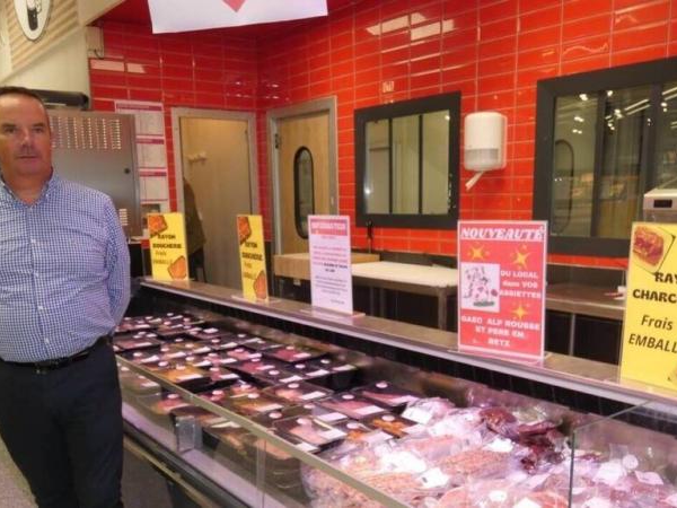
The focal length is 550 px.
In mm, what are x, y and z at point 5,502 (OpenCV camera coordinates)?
(-1732, 1292, 2868)

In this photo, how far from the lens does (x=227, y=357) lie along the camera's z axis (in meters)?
2.28

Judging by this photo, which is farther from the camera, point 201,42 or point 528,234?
point 201,42

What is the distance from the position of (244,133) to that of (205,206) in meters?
1.05

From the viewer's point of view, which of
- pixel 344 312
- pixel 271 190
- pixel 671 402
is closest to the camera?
pixel 671 402

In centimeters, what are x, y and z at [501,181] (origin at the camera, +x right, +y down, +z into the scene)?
(117, -52, 398)

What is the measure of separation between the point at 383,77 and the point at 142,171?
2422mm

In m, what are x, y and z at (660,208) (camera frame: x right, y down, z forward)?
(1.57, -0.22, 2.71)

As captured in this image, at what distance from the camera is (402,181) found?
4.80 meters

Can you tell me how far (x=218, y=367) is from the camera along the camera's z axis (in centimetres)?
215

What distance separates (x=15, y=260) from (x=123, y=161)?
9.65 feet

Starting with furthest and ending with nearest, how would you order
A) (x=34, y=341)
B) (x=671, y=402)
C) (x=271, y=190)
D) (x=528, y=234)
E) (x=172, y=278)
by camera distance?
(x=271, y=190) > (x=172, y=278) > (x=34, y=341) > (x=528, y=234) > (x=671, y=402)

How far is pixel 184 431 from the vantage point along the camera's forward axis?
189 centimetres

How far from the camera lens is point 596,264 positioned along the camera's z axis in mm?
3552

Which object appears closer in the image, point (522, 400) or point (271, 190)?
point (522, 400)

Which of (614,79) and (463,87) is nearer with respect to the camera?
(614,79)

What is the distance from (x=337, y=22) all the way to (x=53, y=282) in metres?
4.07

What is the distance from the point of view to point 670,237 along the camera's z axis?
1.16 m

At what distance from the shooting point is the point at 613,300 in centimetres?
307

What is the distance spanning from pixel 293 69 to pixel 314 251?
4.05m

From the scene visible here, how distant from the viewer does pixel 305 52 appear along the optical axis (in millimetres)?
5464

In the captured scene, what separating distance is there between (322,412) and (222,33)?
4.94 metres

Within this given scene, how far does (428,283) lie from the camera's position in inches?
145
